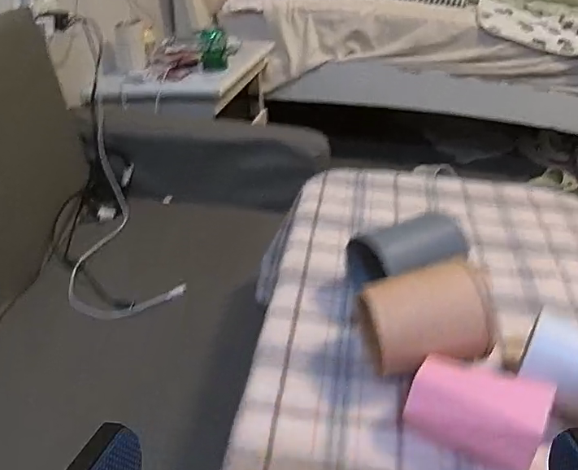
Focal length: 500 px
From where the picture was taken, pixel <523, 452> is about 274 mm away.
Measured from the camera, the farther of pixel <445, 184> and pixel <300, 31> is pixel <300, 31>.
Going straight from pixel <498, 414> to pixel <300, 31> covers 1494 mm.
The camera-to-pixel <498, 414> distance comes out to 285 mm.
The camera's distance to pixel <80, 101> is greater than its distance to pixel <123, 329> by 453 mm.
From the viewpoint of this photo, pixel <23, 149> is 817 mm away.
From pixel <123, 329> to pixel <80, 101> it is 722 mm.
